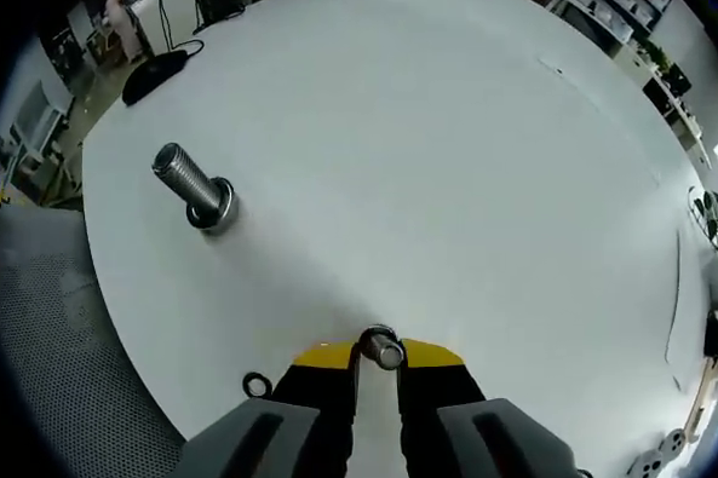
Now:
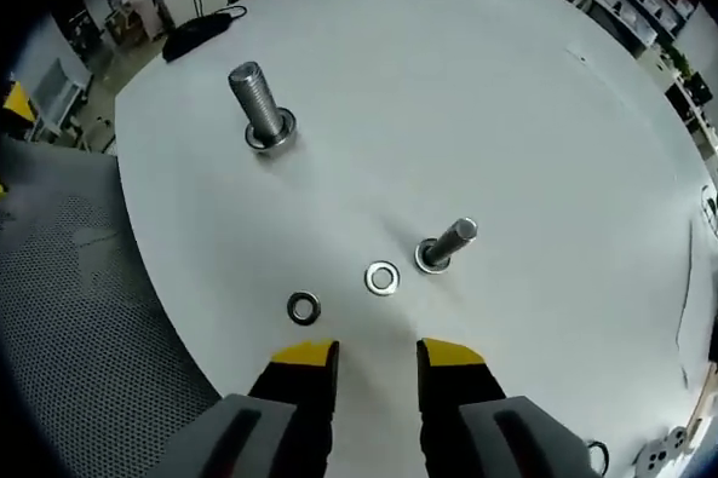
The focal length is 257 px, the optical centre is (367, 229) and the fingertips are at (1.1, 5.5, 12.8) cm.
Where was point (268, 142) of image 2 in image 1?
[211, 217]
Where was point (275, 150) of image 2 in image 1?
[219, 225]
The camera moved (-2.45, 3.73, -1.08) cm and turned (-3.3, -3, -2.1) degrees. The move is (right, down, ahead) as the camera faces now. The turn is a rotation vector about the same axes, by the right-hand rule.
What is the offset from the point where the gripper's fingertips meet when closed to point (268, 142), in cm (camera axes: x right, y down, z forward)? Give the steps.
In image 1: (211, 217)
Lens distortion: too large to triangulate
Depth ≈ 14.9 cm
Right of the camera ≈ -6.3 cm
Down from the camera ≈ -5.6 cm
Offset = (right, down, depth) − fingertips = (-6.3, -5.6, 14.9) − (1.1, 5.5, 12.8) = (-7.4, -11.1, 2.1) cm
Would closing now pinch that exact spot? no
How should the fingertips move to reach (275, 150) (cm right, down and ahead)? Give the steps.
In image 1: (219, 225)
Lens distortion: too large to triangulate
Depth ≈ 15.3 cm
Right of the camera ≈ -5.9 cm
Down from the camera ≈ -5.1 cm
Offset = (right, down, depth) − fingertips = (-5.9, -5.1, 15.3) − (1.1, 5.5, 12.8) = (-7.0, -10.6, 2.5) cm
Would closing now pinch that exact spot? no
